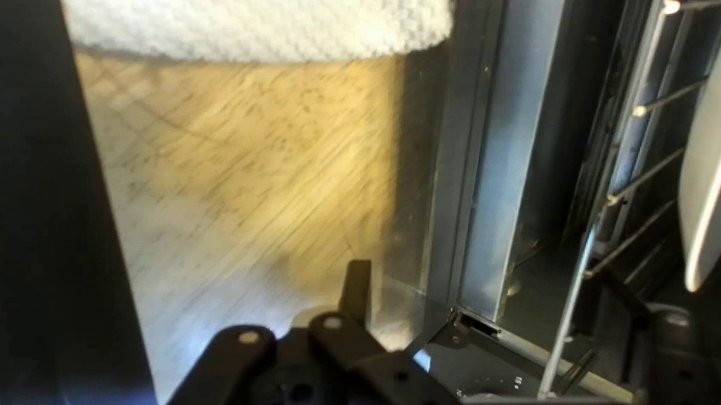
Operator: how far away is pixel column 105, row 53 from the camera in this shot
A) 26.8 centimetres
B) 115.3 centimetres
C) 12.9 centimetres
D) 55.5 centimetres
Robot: C) 12.9 centimetres
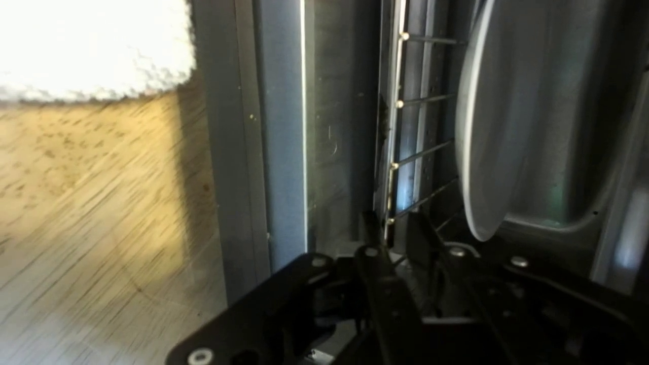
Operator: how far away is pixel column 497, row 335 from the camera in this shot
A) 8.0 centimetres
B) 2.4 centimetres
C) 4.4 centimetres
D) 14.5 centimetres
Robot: A) 8.0 centimetres
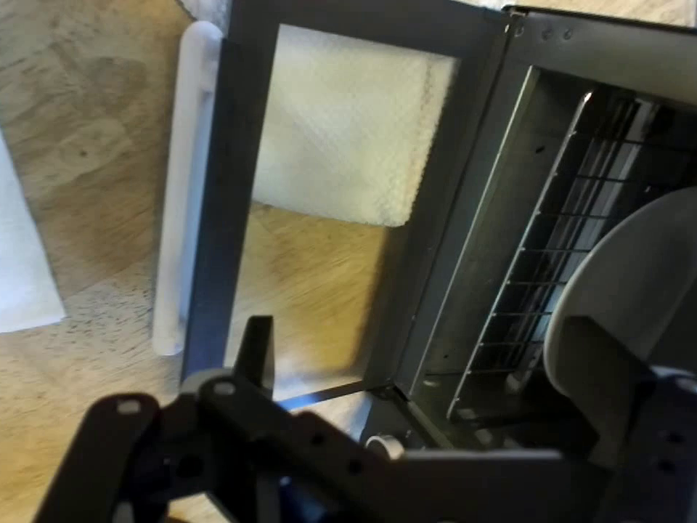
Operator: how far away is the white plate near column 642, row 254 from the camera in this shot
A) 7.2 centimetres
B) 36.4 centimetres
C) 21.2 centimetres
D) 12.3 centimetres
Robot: B) 36.4 centimetres
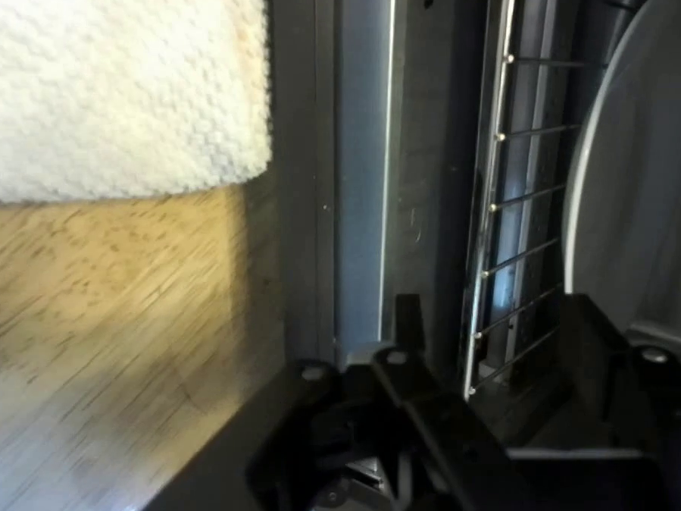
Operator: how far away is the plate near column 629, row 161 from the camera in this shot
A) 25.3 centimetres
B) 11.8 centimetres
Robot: A) 25.3 centimetres
